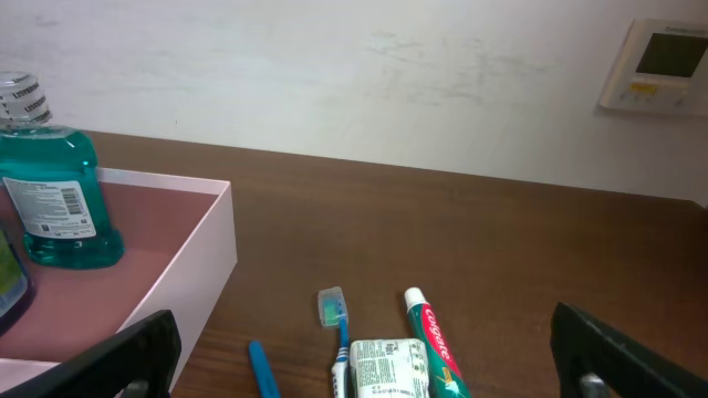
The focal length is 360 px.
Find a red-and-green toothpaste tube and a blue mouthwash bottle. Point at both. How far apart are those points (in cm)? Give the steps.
Red-and-green toothpaste tube: at (446, 377), depth ≈ 25.5 cm
Blue mouthwash bottle: at (48, 154), depth ≈ 27.5 cm
Offset in the image plane ≈ 34.3 cm
Depth offset = 27.5 - 25.5 = 2.0 cm
Straight-line distance = sqrt(offset in the image plane^2 + depth offset^2) = sqrt(34.3^2 + 2.0^2) = 34.4 cm
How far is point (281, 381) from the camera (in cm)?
26.0
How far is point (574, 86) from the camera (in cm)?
53.7
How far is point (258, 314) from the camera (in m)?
0.31
